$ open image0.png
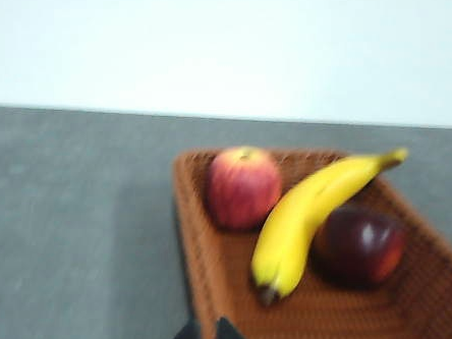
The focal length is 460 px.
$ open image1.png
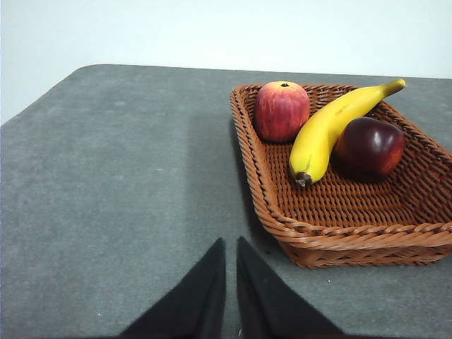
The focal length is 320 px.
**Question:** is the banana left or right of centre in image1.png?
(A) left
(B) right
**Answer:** B

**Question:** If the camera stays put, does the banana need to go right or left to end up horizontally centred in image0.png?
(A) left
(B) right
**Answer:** A

